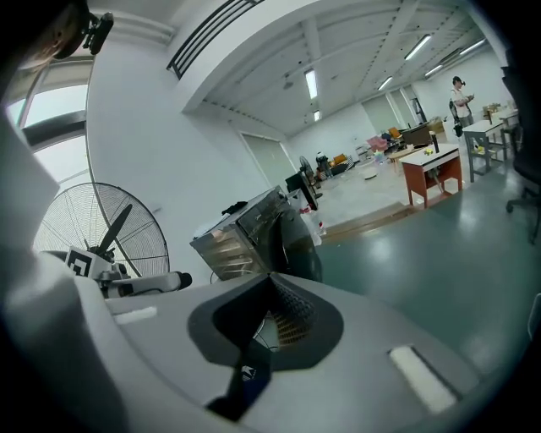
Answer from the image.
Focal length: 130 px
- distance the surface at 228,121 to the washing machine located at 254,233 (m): 2.7
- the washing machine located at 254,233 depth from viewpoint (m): 0.5
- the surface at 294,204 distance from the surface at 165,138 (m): 2.0
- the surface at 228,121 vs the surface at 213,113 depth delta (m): 0.4
